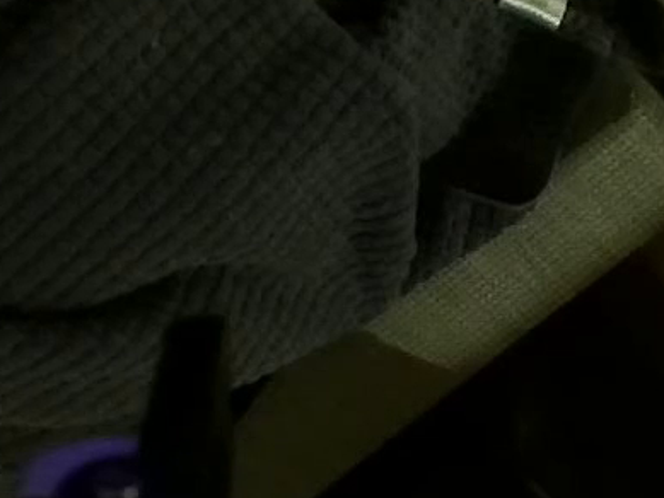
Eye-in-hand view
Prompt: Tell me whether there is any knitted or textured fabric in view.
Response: Yes, there is.

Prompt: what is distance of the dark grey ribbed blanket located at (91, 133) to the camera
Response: approximately 64.1 centimeters

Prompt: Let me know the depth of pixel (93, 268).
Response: approximately 66.0 centimeters

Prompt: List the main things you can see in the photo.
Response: A dark grey textured knit fabric, a pale woven-looking surface beneath it, a dark gripper finger and a purple object are in view.

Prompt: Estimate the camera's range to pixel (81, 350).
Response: approximately 66.8 centimeters

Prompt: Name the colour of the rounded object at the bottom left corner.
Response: Purple.

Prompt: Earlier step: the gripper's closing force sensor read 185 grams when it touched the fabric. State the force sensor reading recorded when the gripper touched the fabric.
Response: The force sensor read 185 grams.

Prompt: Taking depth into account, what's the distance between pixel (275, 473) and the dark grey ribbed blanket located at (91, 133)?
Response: approximately 39.6 centimeters

